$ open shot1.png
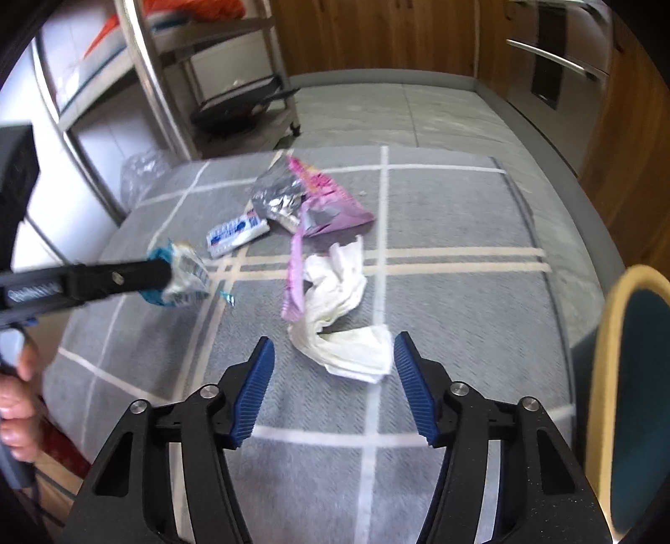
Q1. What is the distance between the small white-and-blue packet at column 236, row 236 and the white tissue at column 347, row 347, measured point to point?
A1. 13.7 cm or so.

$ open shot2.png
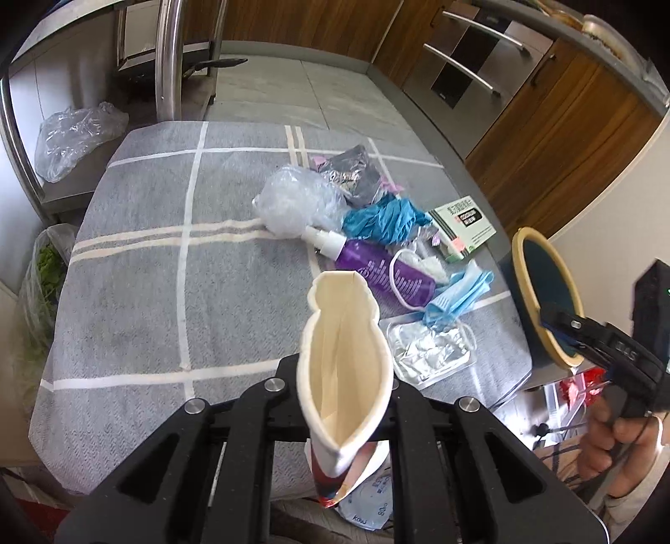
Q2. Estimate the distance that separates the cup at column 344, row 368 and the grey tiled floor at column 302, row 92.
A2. They're about 113.9 cm apart.

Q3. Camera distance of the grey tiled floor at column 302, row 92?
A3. Roughly 88.6 cm from the viewpoint.

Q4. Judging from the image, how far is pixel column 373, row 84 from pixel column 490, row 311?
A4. I'd say 153.2 cm.

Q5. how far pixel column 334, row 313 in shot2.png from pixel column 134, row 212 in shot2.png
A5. Roughly 22.2 cm.

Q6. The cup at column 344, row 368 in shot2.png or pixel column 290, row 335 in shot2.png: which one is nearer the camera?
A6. The cup at column 344, row 368 in shot2.png, I think.

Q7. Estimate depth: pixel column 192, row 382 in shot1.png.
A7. It's roughly 14.7 cm from the lens.

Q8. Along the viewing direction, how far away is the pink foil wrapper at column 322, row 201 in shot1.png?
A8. Estimated at 17.8 cm.

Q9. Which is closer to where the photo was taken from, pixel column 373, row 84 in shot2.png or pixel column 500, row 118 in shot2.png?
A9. The closer one is pixel column 500, row 118 in shot2.png.

